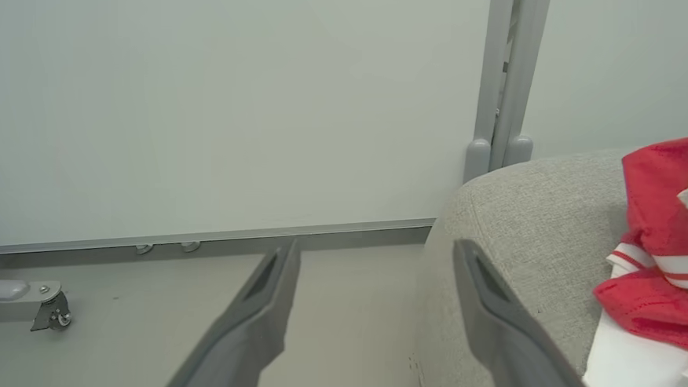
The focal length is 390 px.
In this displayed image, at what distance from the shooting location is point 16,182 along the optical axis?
0.665 metres

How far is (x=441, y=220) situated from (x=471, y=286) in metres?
0.303

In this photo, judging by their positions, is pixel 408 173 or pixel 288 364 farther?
pixel 408 173

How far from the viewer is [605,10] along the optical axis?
1.689 ft

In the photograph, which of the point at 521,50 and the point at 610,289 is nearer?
the point at 610,289

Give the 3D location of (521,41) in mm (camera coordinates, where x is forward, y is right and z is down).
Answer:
(542, 251, -214)

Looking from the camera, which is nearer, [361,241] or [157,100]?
[157,100]

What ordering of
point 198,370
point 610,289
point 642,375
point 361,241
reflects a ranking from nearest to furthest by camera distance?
1. point 198,370
2. point 642,375
3. point 610,289
4. point 361,241

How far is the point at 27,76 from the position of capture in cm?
56.5

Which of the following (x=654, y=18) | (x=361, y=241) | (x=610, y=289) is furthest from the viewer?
(x=361, y=241)

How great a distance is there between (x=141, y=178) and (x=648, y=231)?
0.686m

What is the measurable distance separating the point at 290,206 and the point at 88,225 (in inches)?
14.78

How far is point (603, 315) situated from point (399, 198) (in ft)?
1.584

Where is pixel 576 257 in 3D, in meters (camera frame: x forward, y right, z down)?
(0.246, 0.154, 0.043)

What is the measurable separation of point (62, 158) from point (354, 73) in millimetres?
491

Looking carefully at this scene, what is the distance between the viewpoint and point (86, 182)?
2.188 feet

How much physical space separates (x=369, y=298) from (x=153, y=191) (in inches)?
16.37

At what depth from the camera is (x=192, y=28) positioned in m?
0.532

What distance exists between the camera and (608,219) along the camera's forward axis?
0.264 m

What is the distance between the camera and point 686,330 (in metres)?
0.180

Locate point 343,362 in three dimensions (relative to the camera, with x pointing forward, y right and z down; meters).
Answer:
(0.564, 0.000, 0.253)

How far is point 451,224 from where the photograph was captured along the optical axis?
0.349 m

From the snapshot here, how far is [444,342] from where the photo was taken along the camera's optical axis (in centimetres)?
30.1
